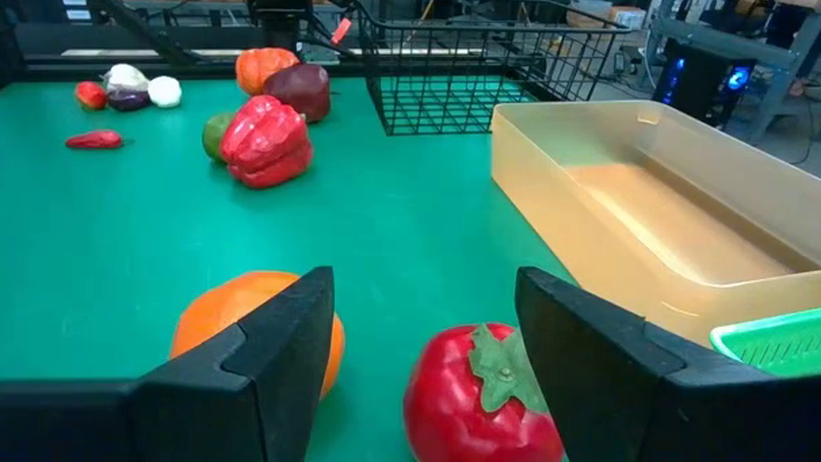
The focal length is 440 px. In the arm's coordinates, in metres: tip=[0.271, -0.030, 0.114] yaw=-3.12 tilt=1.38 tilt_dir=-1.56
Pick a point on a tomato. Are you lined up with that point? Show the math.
Tomato: pixel (485, 389)
Going straight down, the gripper lands: below the image
Gap right in the image ≈ 0.025 m
Gap up in the image ≈ 0.018 m
Image right, in the arm's axes = (cos(yaw), sin(yaw)) = (cos(-3.12), sin(-3.12)) = (-1.000, -0.022)
Image up, in the arm's axes = (-sin(yaw), cos(yaw)) = (0.022, -1.000)
Move = gap right * image right + gap up * image up = 0.025 * (-1.000, -0.022) + 0.018 * (0.022, -1.000) = (-0.025, -0.019) m
Goal = tip + move = (0.271, -0.030) + (-0.025, -0.019) = (0.246, -0.049) m
Length of the move = sqrt((-0.025)^2 + (-0.019)^2) = 0.031 m
Lined up (within 0.02 m)? 0.031 >= 0.02, so no
